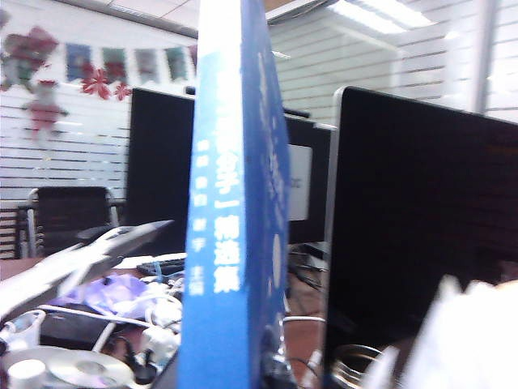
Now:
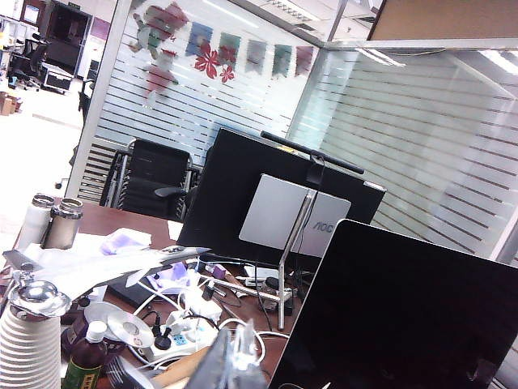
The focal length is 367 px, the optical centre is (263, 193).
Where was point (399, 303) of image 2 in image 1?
[430, 195]
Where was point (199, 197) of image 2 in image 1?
[133, 185]
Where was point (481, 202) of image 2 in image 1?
hidden
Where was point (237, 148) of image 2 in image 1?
[162, 112]
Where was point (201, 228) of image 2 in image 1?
hidden
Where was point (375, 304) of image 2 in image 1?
[407, 202]
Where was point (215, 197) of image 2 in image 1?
[154, 180]
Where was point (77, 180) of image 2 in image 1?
out of view
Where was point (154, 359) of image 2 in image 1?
out of view
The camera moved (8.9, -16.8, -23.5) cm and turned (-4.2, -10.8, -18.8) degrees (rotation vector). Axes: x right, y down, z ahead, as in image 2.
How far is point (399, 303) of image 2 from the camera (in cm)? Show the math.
Match in image 1: (430, 195)
Lens distortion: small
Without the rotation = (430, 195) rotated by (4.2, 10.8, 18.8) degrees = (514, 239)
Shift in x = 514 − 399 = 115 px
Pixels from centre = 514 − 263 = 251 px
Depth = (focal length × move right − pixels from centre × move ahead) / shift = (367 × 8.9 − 251 × (-23.5)) / 115 = (3266.3 − (-5898.5)) / 115 = 9164.8 / 115 = 79.7 cm
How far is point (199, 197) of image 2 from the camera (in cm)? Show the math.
Match in image 1: (133, 185)
Lens distortion: small
Without the rotation = (133, 185) rotated by (4.2, 10.8, 18.8) degrees = (218, 130)
Shift in y = 130 − 197 = -67 px
Pixels from centre = 130 − 193 = -63 px
Depth = (focal length × move down − pixels from centre × move ahead) / shift = (367 × (-16.8) − (-63) × (-23.5)) / (-67) = (-6165.6 − 1480.5) / (-67) = -7646.1 / (-67) = 114.1 cm
